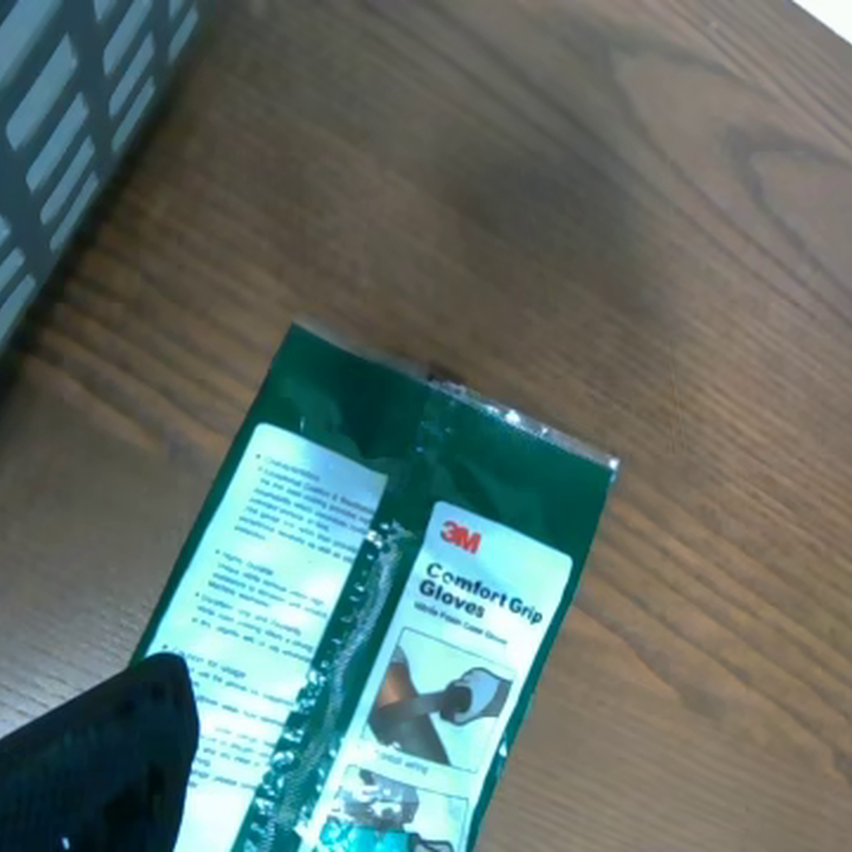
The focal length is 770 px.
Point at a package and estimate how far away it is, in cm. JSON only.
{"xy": [379, 571], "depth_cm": 26.9}
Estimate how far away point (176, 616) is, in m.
0.250
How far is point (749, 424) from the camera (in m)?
0.347
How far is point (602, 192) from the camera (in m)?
0.344
